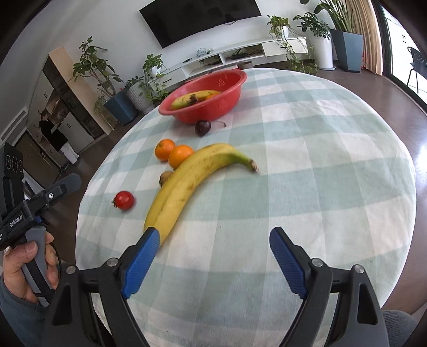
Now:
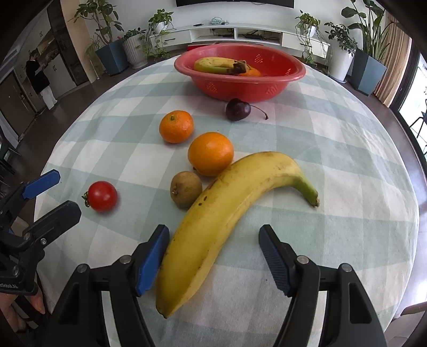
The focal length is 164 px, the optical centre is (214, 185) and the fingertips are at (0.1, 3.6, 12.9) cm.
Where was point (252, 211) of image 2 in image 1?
[209, 185]
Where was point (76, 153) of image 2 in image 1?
[106, 184]
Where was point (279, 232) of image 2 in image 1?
[228, 194]
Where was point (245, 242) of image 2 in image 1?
[204, 204]
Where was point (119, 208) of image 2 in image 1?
[136, 205]
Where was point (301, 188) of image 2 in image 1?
[240, 161]
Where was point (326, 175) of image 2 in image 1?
[267, 147]
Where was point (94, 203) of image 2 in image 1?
[119, 204]
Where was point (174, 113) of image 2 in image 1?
[161, 142]
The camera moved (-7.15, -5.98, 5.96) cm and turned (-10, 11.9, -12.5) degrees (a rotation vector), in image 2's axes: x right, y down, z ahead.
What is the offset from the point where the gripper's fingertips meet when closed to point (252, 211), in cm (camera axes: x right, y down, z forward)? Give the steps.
Same point in image 1: (209, 185)
Lens distortion: small
Without the rotation = (209, 185) rotated by (10, -11.9, 12.5) degrees = (177, 151)
Shift in x = 177 − 252 = -75 px
Pixels from centre = 177 − 214 = -37 px
Depth = (focal length × move right − pixels from centre × move ahead) ÷ shift = (164 × (-7.15) − (-37) × 5.96) ÷ (-75) = (-1172.6 − (-220.52)) ÷ (-75) = -952.08 ÷ (-75) = 12.7 cm
Right of the camera ≈ 3.1 cm
Down from the camera ≈ 2.1 cm
From the fingertips = (right, down, depth) − fingertips = (3.1, 2.1, 12.7) − (0.1, 3.6, 12.9) = (3.0, -1.5, -0.2) cm
Would the fingertips close on that exact spot? maybe
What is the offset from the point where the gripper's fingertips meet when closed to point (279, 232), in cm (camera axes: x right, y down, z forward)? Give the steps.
Same point in image 1: (228, 194)
Lens distortion: small
Without the rotation = (228, 194) rotated by (10, -11.9, 12.5) degrees = (195, 164)
Shift in x = 195 − 279 = -84 px
Pixels from centre = 195 − 214 = -19 px
Depth = (focal length × move right − pixels from centre × move ahead) ÷ shift = (164 × (-7.15) − (-19) × 5.96) ÷ (-84) = (-1172.6 − (-113.24)) ÷ (-84) = -1059.36 ÷ (-84) = 12.6 cm
Right of the camera ≈ 5.5 cm
Down from the camera ≈ 4.0 cm
From the fingertips = (right, down, depth) − fingertips = (5.5, 4.0, 12.6) − (0.1, 3.6, 12.9) = (5.4, 0.4, -0.3) cm
Would the fingertips close on that exact spot? no
